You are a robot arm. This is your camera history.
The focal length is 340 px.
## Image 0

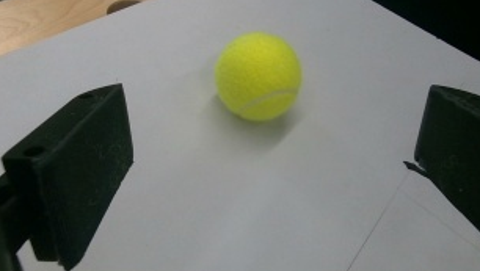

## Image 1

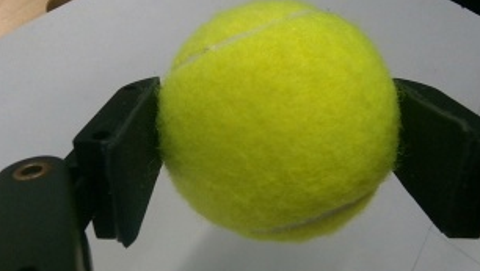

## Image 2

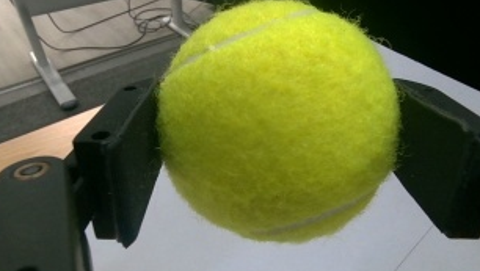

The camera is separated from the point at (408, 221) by 34 cm.
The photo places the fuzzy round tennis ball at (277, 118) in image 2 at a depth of 8 cm.
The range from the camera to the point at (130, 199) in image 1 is 9 cm.
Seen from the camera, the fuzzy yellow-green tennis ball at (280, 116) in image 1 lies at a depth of 8 cm.
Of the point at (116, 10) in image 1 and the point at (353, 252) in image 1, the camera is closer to the point at (353, 252) in image 1.
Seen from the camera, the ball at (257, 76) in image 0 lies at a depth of 23 cm.
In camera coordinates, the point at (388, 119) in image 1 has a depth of 9 cm.
